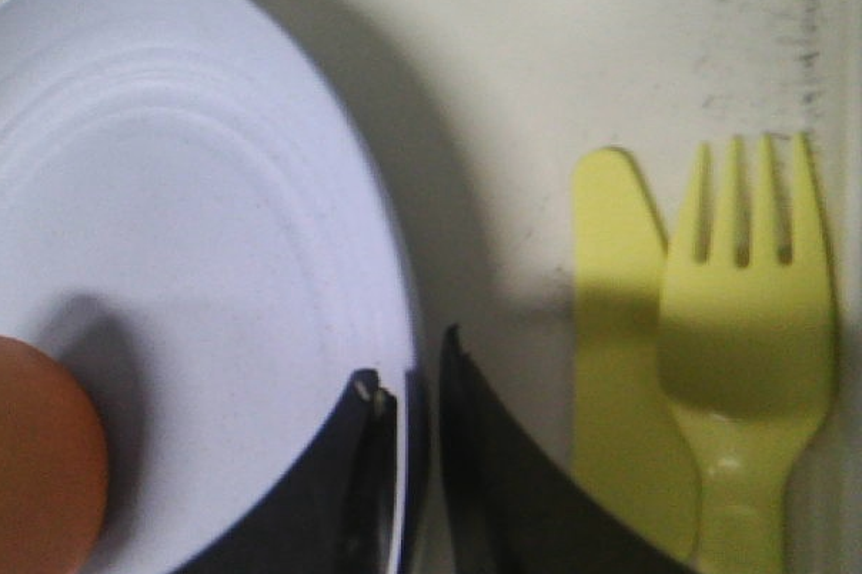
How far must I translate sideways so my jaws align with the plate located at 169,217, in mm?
61 millimetres to the left
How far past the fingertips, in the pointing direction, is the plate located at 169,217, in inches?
~2.7 inches
